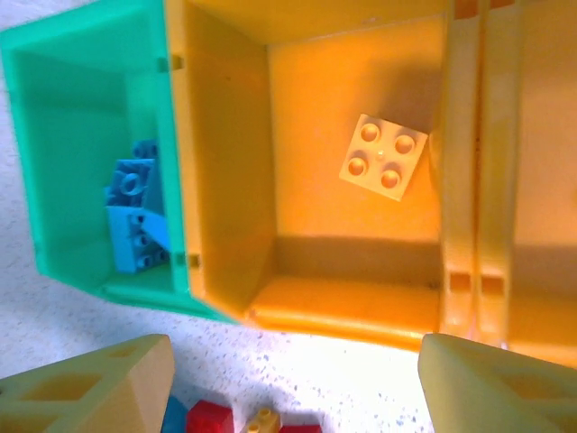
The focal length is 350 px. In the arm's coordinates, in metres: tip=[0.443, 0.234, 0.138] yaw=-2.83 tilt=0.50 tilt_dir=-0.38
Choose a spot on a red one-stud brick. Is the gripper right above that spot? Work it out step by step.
Red one-stud brick: at (209, 417)
Where the gripper would land: (378, 249)
Gap right in the image ≈ -0.124 m
Gap up in the image ≈ -0.142 m
Image right, in the arm's axes = (cos(yaw), sin(yaw)) = (cos(-2.83), sin(-2.83)) = (-0.952, -0.307)
Image up, in the arm's axes = (-sin(yaw), cos(yaw)) = (0.307, -0.952)
Move = gap right × image right + gap up × image up = -0.124 × (-0.952, -0.307) + (-0.142) × (0.307, -0.952) = (0.074, 0.173) m
New position = tip + move = (0.443, 0.234) + (0.074, 0.173) = (0.517, 0.407) m
Length of the move = √(0.074² + 0.173²) = 0.188 m
Lined up (within 0.02 m)? 0.188 ≥ 0.02, so no
